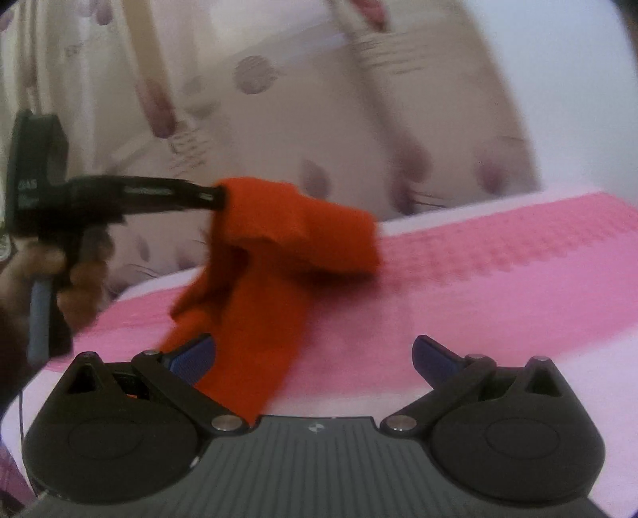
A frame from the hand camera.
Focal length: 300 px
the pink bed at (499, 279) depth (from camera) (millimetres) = 275
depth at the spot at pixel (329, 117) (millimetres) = 421
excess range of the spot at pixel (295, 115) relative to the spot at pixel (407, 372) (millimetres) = 204
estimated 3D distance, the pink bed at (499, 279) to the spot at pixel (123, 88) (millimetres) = 780
